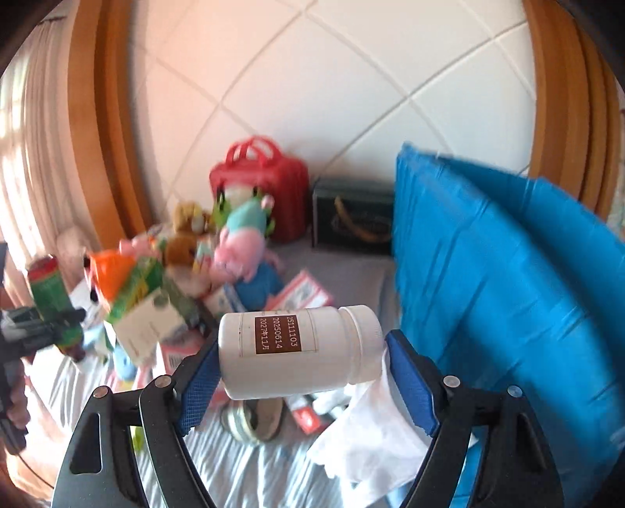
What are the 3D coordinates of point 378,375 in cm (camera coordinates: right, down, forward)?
(3.5, 5.3, 10.5)

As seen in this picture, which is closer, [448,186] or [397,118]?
[448,186]

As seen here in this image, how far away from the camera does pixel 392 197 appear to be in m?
0.524

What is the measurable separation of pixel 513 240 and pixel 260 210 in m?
0.438

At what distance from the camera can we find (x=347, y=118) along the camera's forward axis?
602mm

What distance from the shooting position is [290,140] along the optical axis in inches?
26.57

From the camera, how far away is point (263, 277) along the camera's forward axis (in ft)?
1.450

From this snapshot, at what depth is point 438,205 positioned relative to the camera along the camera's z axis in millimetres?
209

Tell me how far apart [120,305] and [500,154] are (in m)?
1.053

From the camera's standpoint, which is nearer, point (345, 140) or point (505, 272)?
point (505, 272)

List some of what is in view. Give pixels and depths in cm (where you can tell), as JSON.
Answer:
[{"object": "dark box", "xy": [352, 219], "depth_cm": 57.7}, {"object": "white cloth", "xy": [371, 434]}, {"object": "blue plastic crate", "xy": [508, 293], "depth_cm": 9.2}, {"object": "white pill bottle", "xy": [297, 348], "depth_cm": 9.7}]

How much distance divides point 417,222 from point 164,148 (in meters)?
0.944

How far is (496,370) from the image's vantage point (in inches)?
3.41

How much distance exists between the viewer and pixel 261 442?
0.872ft

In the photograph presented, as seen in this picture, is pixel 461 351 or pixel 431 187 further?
pixel 431 187

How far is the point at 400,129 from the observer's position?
0.584 meters

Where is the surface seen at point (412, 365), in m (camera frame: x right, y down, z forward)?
(0.041, 0.038, 0.081)

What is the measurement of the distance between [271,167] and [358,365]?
549 millimetres
